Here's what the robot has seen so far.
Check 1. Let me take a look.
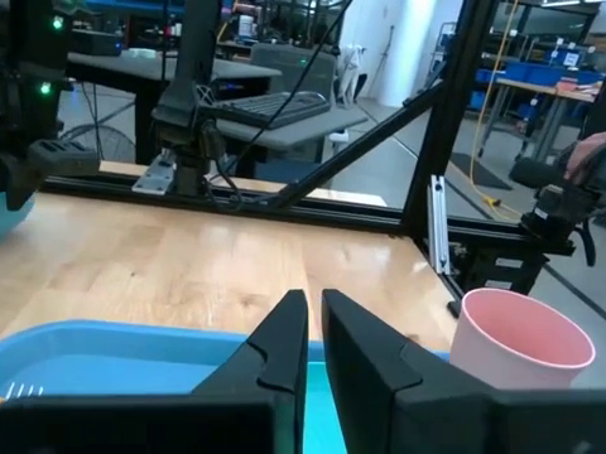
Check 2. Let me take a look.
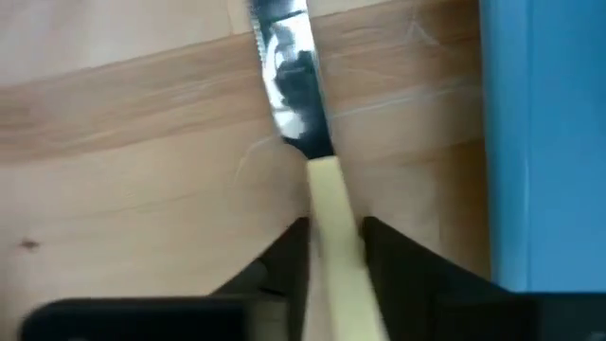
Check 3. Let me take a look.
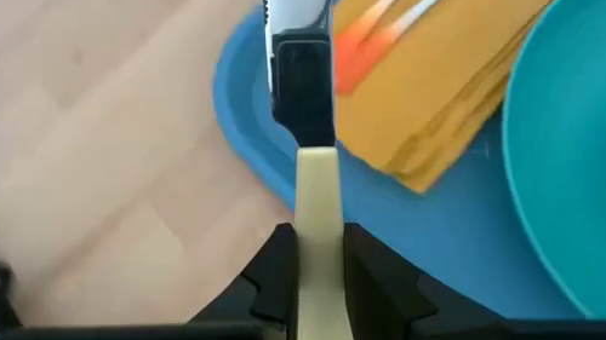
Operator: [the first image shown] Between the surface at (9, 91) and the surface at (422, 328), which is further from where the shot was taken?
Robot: The surface at (422, 328) lies farther out.
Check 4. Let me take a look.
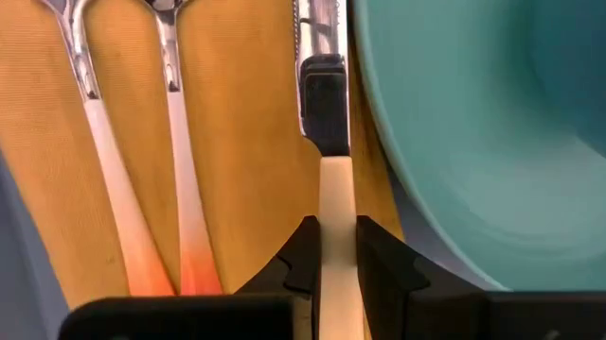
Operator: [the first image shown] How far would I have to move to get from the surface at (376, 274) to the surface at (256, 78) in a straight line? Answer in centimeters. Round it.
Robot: I'd say 102 cm.
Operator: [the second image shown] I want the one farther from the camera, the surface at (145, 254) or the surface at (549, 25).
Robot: The surface at (145, 254) is the farther one.
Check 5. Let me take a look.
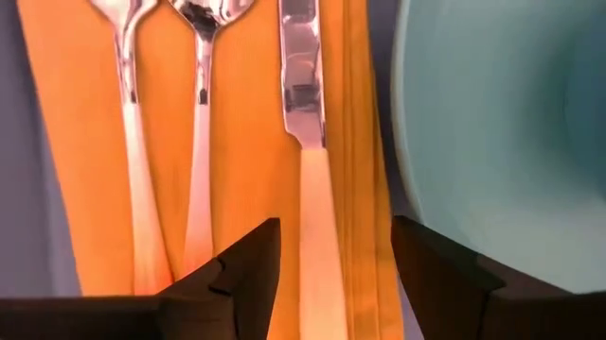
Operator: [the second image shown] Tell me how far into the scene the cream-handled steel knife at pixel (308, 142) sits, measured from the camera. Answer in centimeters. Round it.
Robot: Depth: 9 cm.
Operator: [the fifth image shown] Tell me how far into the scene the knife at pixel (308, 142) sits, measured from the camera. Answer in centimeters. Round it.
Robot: Depth: 12 cm.
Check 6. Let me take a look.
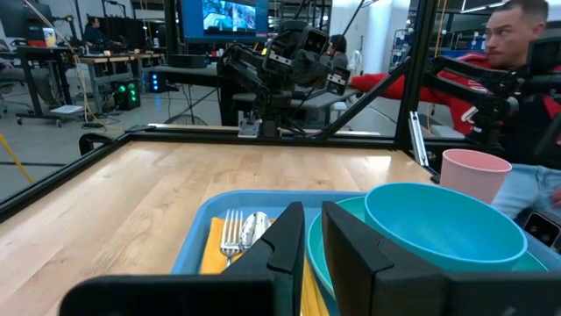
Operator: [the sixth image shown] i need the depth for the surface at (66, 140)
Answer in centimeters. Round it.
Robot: That's 332 cm.
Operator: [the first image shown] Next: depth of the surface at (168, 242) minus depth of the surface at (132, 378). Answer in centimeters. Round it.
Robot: by 22 cm
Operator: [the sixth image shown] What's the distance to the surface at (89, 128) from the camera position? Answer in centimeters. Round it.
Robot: That's 376 cm.
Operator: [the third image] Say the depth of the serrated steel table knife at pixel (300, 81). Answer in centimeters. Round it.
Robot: Its depth is about 9 cm.
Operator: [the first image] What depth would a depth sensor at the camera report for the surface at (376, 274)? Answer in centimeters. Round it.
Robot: 55 cm, roughly.
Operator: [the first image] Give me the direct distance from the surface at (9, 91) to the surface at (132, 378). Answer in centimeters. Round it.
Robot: The distance is about 27 cm.
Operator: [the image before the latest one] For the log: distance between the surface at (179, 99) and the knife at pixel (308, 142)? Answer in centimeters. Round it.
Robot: Roughly 5 cm in a straight line.
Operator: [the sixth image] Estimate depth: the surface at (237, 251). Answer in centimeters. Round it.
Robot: 35 cm, roughly.
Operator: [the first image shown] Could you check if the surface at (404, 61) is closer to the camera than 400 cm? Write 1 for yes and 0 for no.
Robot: 0
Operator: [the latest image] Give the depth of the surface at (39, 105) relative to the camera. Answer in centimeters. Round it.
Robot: Looks like 391 cm.
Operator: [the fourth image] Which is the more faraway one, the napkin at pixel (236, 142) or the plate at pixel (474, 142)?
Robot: The plate, it's more distant.
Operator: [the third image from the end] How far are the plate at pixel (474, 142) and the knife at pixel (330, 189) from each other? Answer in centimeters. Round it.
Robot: Approximately 8 cm.
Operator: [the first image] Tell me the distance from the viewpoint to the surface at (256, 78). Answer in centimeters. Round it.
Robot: Close to 136 cm.
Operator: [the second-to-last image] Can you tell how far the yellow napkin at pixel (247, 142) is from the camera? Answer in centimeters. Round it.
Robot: Roughly 12 cm.
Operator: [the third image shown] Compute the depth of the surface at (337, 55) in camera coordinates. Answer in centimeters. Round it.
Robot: Looks like 27 cm.
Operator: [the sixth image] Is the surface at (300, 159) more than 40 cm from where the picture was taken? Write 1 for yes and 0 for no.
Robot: 1
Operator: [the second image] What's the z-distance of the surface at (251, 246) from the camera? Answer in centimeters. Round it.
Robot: 11 cm, roughly.
